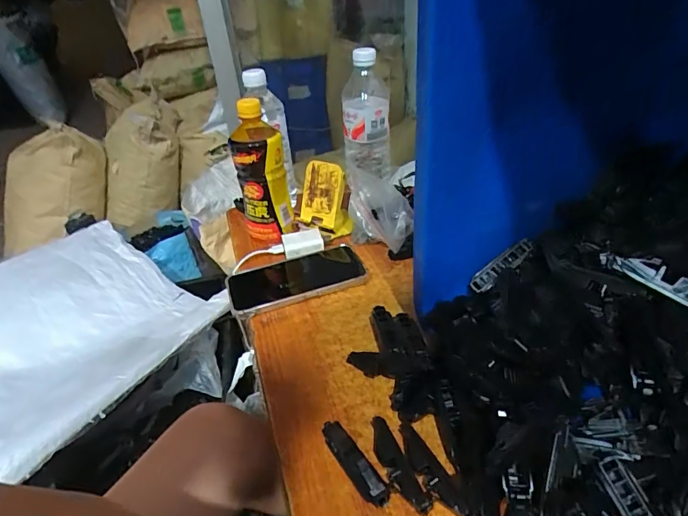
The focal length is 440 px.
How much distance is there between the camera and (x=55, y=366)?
739 millimetres

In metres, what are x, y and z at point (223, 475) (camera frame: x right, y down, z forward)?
(-0.115, 0.207, 0.418)

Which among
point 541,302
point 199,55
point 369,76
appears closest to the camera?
point 541,302

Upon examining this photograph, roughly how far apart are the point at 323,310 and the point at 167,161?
107.4 centimetres

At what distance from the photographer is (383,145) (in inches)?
26.23

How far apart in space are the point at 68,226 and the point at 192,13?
0.91 m

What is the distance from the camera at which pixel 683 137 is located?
42.3 cm

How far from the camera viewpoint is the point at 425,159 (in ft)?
1.80

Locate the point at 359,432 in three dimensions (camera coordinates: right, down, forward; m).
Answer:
(0.013, 0.148, 0.373)

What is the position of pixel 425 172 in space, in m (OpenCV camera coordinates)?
(0.106, -0.111, 0.568)

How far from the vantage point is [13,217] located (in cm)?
135.7

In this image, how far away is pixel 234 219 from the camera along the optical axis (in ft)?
2.38

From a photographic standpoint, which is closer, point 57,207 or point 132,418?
point 132,418

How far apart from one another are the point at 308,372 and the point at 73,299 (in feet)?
2.08

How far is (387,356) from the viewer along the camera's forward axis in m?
0.41

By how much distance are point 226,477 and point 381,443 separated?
6.55 inches

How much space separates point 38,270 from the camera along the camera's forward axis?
0.87 meters

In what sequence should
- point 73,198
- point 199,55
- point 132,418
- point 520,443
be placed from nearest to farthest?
point 520,443 → point 132,418 → point 73,198 → point 199,55

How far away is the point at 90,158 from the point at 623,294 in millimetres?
1363

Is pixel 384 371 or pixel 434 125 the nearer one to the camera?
pixel 384 371

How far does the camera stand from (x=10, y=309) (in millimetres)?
777

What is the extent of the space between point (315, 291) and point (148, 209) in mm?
1093

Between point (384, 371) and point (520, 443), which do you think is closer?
point (520, 443)
